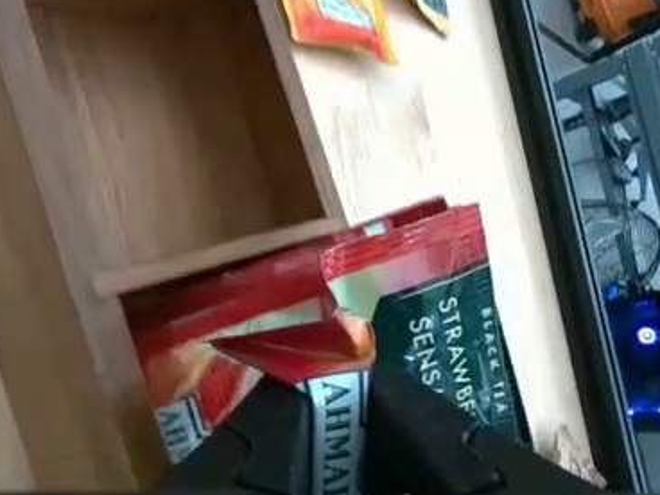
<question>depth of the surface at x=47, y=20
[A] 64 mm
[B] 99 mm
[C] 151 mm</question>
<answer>C</answer>
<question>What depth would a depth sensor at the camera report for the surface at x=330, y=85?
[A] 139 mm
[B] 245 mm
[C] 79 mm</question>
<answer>B</answer>
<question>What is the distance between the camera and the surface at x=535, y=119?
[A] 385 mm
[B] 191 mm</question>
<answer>A</answer>
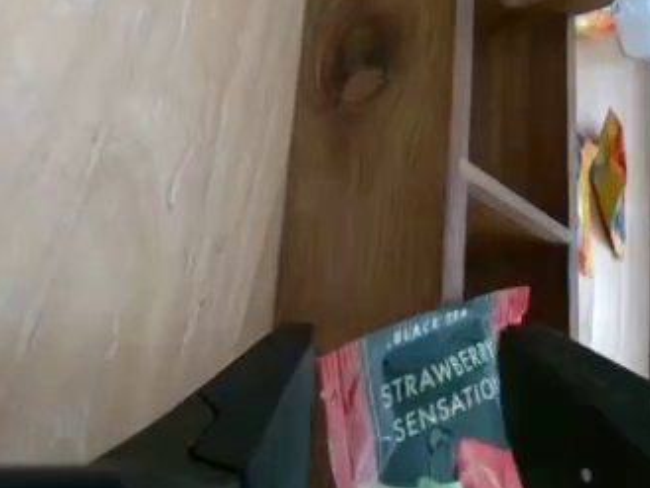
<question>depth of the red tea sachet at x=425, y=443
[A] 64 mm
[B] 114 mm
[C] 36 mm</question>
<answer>B</answer>
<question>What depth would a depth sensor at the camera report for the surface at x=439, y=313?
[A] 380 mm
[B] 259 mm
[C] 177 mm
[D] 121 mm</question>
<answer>D</answer>
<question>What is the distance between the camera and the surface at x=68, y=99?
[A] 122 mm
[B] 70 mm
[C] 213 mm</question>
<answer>A</answer>
